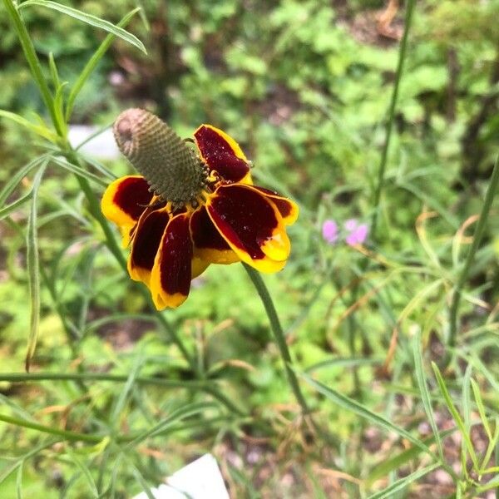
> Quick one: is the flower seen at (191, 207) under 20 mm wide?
no
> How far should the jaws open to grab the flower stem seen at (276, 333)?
2 mm
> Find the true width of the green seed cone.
10 mm
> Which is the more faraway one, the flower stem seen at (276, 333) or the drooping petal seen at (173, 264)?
the flower stem
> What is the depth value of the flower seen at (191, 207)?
176 mm
